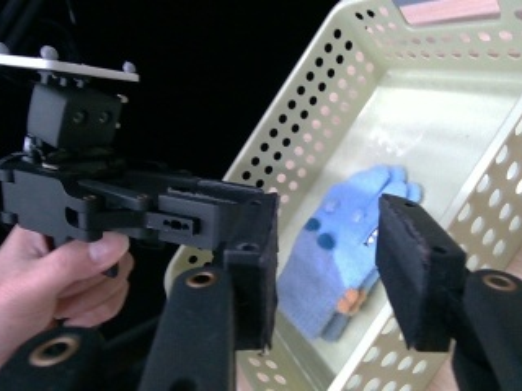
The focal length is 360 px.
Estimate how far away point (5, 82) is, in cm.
65.0
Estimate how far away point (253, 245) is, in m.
0.07
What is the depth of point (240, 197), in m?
0.20
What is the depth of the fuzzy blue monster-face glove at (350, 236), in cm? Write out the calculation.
True size ≈ 13.9 cm
Endpoints: (295, 324), (394, 167)
Apparent size = √((394 - 295)² + (324 - 167)²) = 186 px
Distance = focal length × true size / apparent size = 360 × 13.9 / 186 = 26.9 cm
